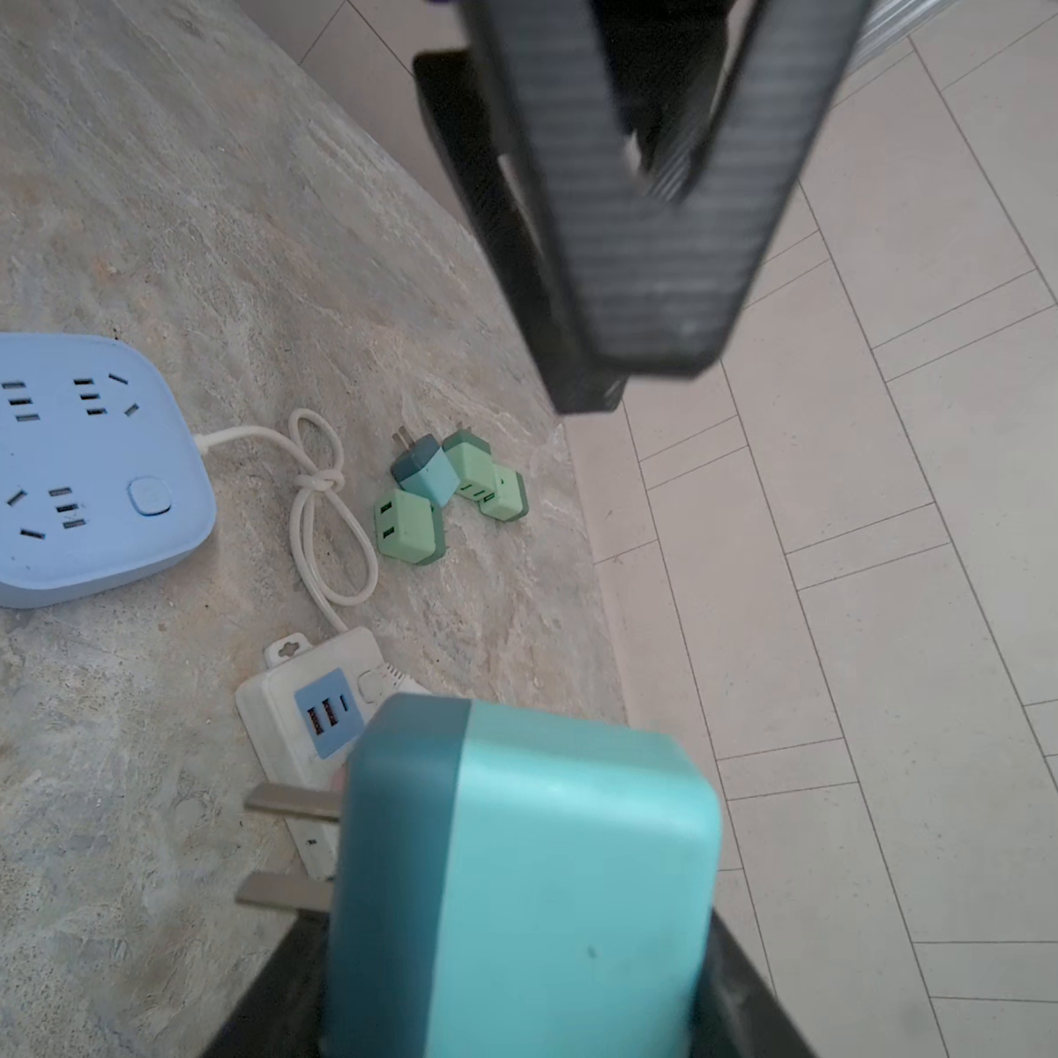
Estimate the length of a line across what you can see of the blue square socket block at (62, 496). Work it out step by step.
Actual size: about 10.5 cm
Edges: (5, 333), (96, 591)
Apparent size = sqrt((96 - 5)^2 + (591 - 333)^2) = 274 px
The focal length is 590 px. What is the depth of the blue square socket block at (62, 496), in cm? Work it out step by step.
Distance from the camera = focal length * actual size / apparent size = 590 * 10.5 / 274 = 22.6 cm
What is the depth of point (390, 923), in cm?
7.2
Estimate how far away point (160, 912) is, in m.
0.249
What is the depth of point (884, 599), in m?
0.545
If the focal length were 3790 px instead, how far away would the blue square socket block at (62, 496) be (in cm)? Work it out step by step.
Distance from the camera = focal length * actual size / apparent size = 3790 * 10.5 / 274 = 145.2 cm
